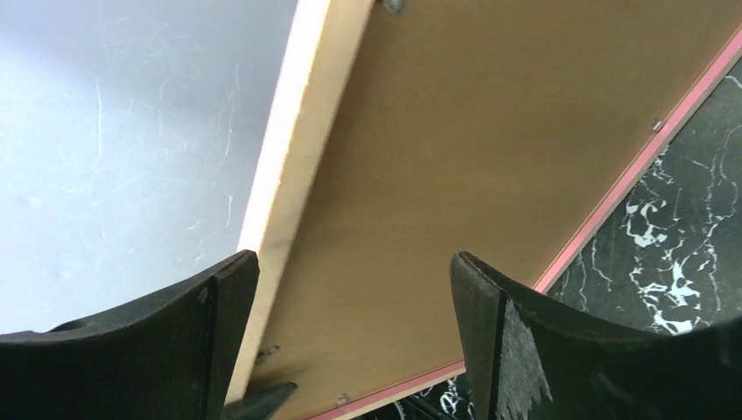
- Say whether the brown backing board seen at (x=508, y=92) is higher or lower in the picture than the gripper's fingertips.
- Higher.
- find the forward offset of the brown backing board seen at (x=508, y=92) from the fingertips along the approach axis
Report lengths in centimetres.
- 9.4 cm.
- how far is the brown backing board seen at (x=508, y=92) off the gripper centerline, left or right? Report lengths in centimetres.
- Right 8.1 cm.
